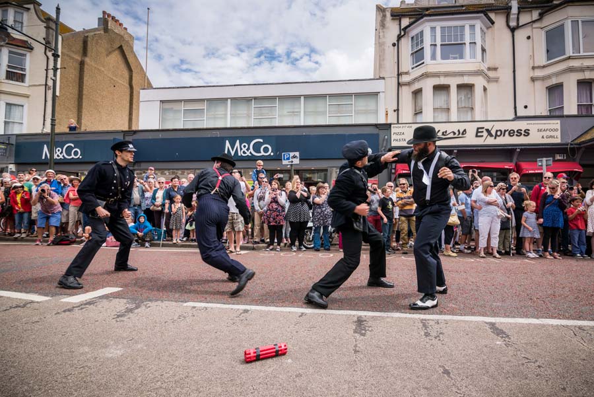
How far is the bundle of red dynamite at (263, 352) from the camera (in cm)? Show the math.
Edge pixels: (243, 356), (288, 348)
Actual span ≈ 34.0 cm
Span in pixels = √((288 - 243)² + (356 - 348)²) = 46 px
Focal length ≈ 340 px
Distance = focal length × actual span / span in pixels = 340 × 34.0 / 46 = 251.3 cm
